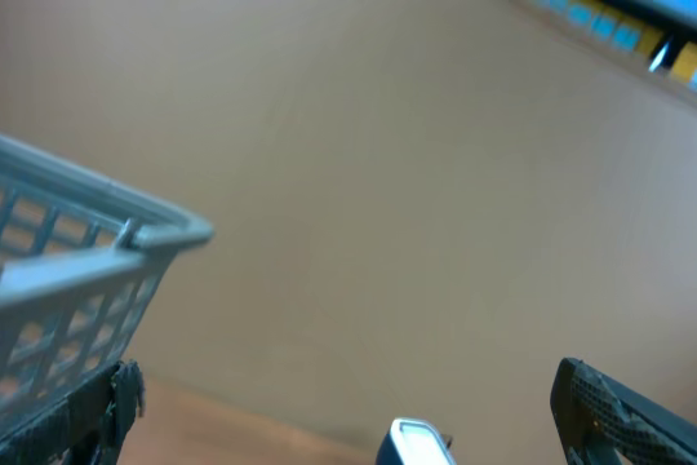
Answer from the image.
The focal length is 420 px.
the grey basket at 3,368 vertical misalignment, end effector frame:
down by 1.4 inches
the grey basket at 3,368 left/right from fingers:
left by 4.7 inches
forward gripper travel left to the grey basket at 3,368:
1.6 inches
